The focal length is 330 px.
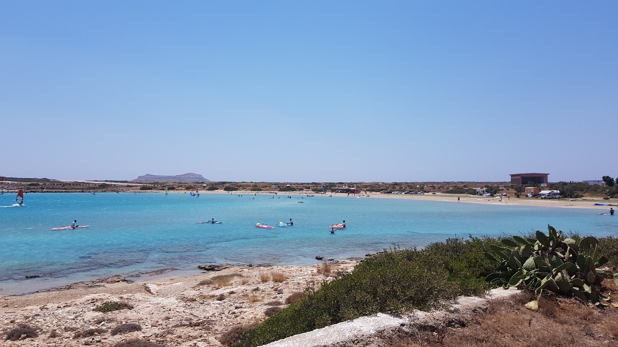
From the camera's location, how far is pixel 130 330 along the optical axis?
8852mm

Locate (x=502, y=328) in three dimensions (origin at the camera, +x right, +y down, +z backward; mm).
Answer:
(2719, 2183, -4680)

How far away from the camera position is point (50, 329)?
9.19 m

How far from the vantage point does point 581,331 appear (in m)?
4.79

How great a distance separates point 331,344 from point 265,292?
892 centimetres

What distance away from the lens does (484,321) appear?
193 inches

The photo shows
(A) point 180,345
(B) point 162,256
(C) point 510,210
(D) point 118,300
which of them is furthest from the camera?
(C) point 510,210

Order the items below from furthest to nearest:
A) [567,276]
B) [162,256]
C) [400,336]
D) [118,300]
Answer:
1. [162,256]
2. [118,300]
3. [567,276]
4. [400,336]

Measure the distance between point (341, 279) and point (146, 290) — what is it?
33.5 ft

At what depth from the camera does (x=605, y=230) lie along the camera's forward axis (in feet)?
105

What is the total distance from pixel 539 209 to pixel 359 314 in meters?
67.3

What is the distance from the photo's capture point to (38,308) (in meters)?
11.3

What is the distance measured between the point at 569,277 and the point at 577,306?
1.14 metres

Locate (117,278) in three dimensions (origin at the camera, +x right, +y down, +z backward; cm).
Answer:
(-946, 521, -1644)

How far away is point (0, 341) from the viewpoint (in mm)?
8383

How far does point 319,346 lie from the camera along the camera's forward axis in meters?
3.98

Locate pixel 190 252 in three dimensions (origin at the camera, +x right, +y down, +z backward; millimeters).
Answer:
(-8541, 5680, -23969)

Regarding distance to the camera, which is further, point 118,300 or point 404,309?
point 118,300

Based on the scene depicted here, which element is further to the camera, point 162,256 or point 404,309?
point 162,256

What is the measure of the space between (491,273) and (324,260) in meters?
13.8

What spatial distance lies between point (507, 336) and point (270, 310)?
6866 millimetres

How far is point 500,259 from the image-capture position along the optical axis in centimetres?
755

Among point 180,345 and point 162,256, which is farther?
point 162,256
